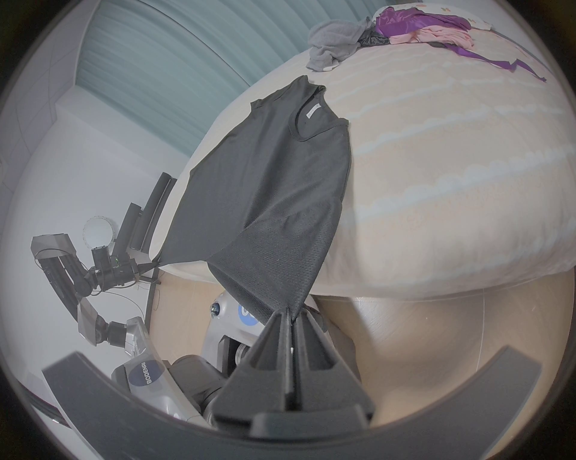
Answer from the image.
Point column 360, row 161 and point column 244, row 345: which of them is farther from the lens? Point column 244, row 345
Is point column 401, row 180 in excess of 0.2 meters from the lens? Nope
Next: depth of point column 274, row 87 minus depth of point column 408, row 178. 0.375 meters
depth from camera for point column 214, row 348 0.400 meters
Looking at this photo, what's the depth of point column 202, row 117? 1.576 meters
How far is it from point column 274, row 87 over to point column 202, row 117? 1.743 meters
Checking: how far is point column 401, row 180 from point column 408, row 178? 0.007 meters
